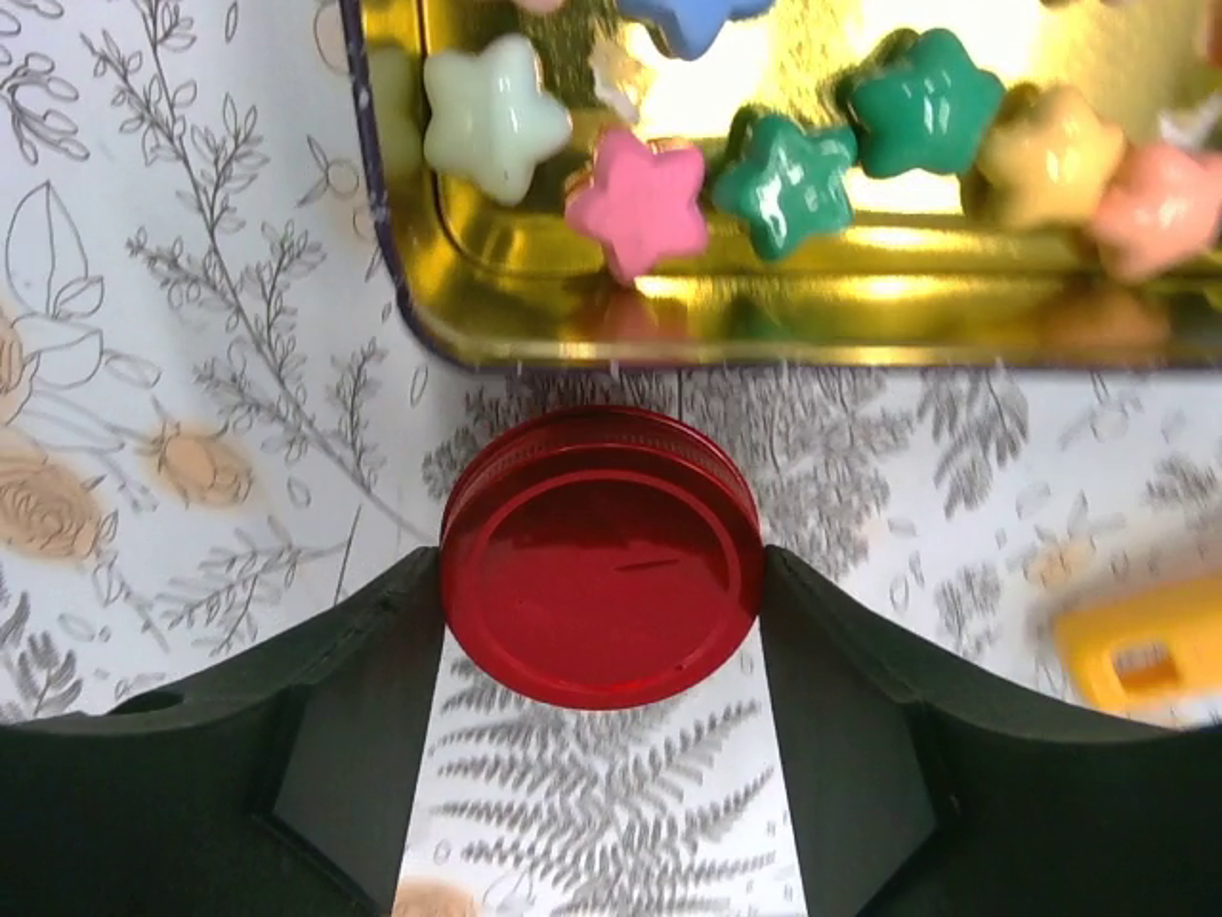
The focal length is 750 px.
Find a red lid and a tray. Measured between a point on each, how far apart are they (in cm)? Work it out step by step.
Red lid: pixel (604, 549), depth: about 13.9 cm
Tray: pixel (919, 287), depth: about 14.3 cm
Difference in the image plane: about 7.8 cm
Depth difference = 14.3 - 13.9 = 0.4 cm
Straight-line distance = sqrt(difference in the image plane^2 + depth difference^2) = sqrt(7.8^2 + 0.4^2) = 7.8 cm
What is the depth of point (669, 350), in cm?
9.9
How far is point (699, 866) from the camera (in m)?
0.245
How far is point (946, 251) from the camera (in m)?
0.143
